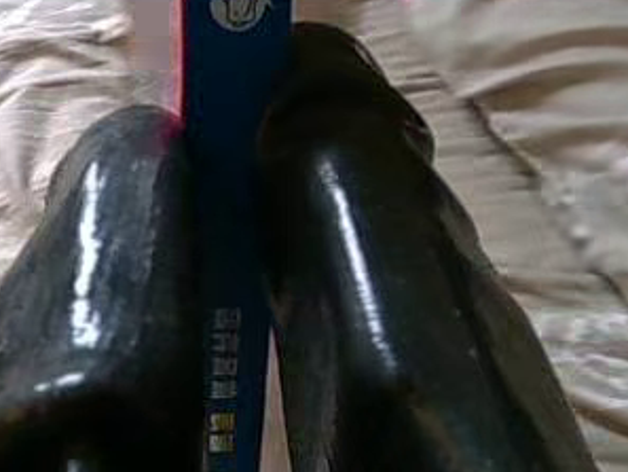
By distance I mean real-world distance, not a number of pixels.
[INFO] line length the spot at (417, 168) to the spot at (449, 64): 609 mm
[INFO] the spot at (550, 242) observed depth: 573 mm
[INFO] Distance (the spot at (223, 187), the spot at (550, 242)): 517 mm
